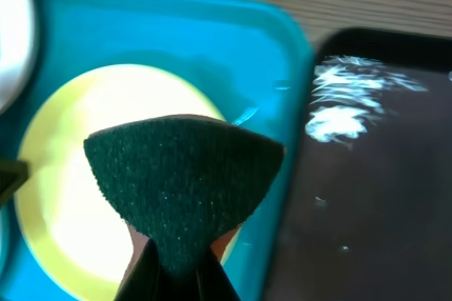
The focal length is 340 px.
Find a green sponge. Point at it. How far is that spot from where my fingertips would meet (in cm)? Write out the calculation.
Where the fingertips would meet: at (175, 258), depth ≈ 9.5 cm
Green sponge: at (185, 167), depth ≈ 8.1 cm
Forward = object depth − fingertip depth = 8.1 − 9.5 = -1.4 cm
Right of the fingertips ≈ 0.2 cm
Down from the fingertips ≈ -2.7 cm
Total distance = √(forward² + right² + down²) = √((-1.4)² + 0.2² + (-2.7)²) = 3.0 cm
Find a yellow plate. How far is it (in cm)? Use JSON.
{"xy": [73, 227], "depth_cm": 28.7}
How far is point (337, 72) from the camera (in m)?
0.236
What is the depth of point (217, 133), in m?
0.084
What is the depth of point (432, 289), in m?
0.216
